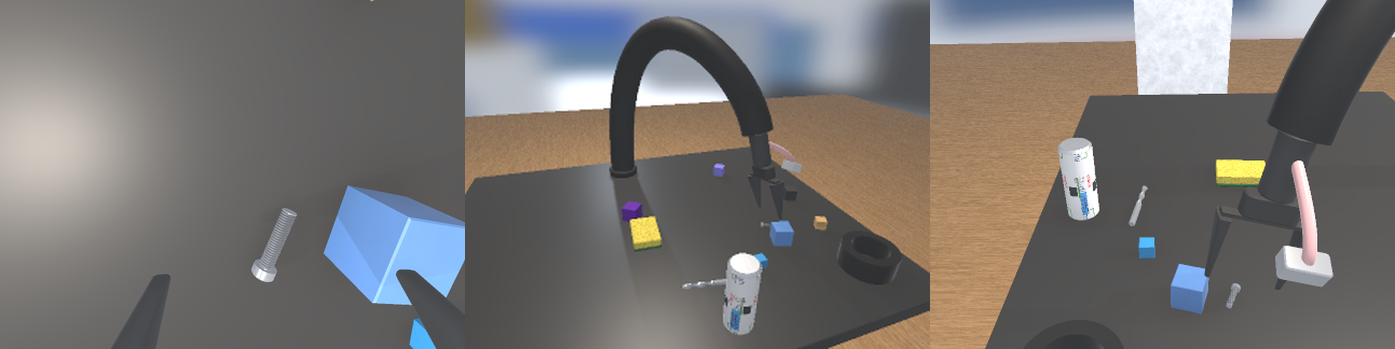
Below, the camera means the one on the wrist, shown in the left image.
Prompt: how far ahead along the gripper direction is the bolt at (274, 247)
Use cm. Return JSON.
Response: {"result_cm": 2.8}

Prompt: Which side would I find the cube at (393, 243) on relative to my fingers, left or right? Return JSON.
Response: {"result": "right"}

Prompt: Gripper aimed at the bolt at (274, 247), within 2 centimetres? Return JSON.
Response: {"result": true}

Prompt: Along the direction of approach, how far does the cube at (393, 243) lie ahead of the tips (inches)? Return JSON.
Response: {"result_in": 0.4}

